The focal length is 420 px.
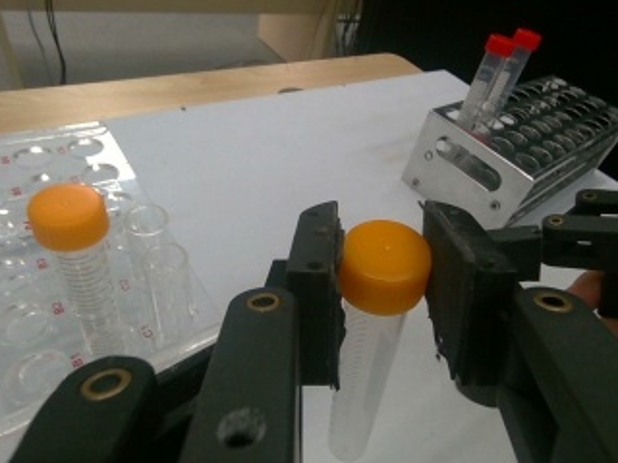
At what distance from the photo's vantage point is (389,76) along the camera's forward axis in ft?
1.978

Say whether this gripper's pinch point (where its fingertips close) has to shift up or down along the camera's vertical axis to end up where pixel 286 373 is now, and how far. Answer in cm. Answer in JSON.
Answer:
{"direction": "down", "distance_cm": 1.7}

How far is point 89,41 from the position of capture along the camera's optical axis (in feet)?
6.218

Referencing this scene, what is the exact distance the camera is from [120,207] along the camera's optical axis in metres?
0.207

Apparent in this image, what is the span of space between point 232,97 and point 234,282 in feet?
0.905

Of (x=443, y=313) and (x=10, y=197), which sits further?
(x=10, y=197)

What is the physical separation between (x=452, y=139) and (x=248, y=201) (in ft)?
0.569

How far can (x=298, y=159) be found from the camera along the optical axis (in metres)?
0.381

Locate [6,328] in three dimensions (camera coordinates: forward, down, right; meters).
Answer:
(0.156, 0.035, -0.107)

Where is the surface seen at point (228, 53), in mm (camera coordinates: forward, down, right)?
(2089, -879, -391)

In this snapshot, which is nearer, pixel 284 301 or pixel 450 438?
pixel 284 301

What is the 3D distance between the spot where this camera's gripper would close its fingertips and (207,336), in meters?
0.087

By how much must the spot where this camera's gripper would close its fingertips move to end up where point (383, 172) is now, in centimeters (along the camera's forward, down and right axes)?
(28.1, -5.7, 5.3)

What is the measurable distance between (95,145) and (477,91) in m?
0.286

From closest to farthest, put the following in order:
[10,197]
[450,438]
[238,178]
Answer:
[10,197], [450,438], [238,178]

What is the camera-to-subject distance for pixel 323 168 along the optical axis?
0.377 metres

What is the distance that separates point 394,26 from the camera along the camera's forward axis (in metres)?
1.367

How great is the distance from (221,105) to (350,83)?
17.4 cm

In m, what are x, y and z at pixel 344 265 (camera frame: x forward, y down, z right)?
(0.092, 0.007, 0.008)

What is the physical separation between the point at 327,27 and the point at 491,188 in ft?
5.434

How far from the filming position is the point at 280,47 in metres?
2.146

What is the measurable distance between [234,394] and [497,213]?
31.5 centimetres

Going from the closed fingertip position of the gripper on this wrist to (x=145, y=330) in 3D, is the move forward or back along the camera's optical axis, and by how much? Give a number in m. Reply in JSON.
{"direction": "forward", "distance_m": 0.054}

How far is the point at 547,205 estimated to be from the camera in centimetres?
40.0

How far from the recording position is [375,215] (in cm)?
34.6

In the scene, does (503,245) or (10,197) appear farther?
(10,197)

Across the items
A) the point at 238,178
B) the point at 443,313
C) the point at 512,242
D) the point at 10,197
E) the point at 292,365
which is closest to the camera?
the point at 292,365
